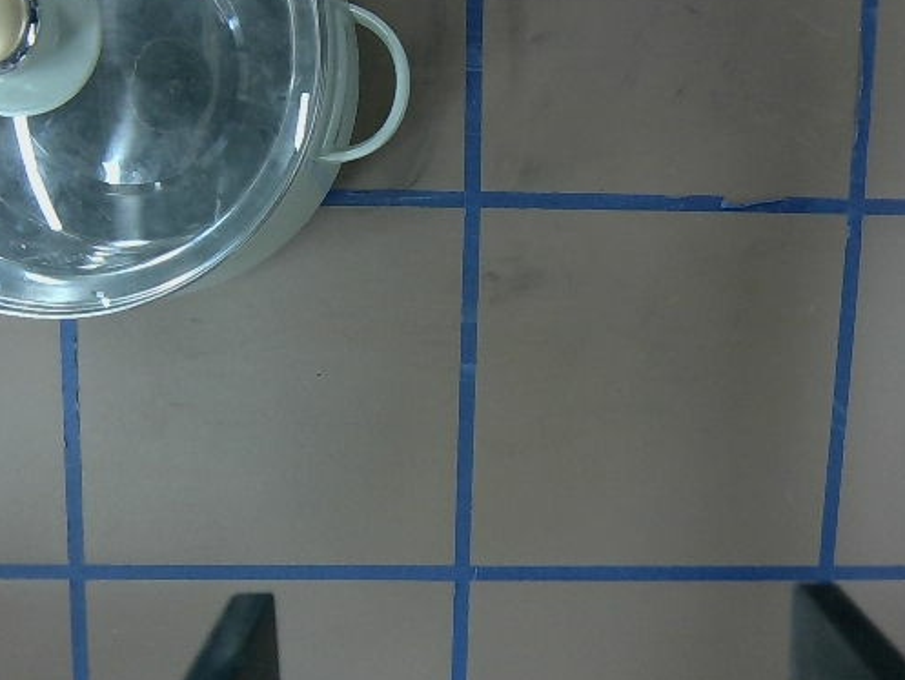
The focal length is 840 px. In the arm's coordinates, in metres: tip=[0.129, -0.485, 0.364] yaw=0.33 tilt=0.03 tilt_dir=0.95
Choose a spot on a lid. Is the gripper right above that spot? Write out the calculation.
Lid: at (99, 119)
Where the gripper would land: (470, 344)
Offset right in the image: about -0.189 m
Offset up in the image: about 0.131 m
Image right, in the arm's axes = (cos(yaw), sin(yaw)) = (cos(0.33), sin(0.33)) = (0.946, 0.324)
Image up, in the arm's axes = (-sin(yaw), cos(yaw)) = (-0.324, 0.946)
Move = offset right * image right + offset up * image up = -0.189 * (0.946, 0.324) + 0.131 * (-0.324, 0.946) = (-0.221, 0.063) m
Target = tip + move = (0.129, -0.485) + (-0.221, 0.063) = (-0.092, -0.422) m
Distance to move = sqrt((-0.221)^2 + 0.063^2) = 0.230 m
Lined up (within 0.02 m)? 0.230 >= 0.02, so no
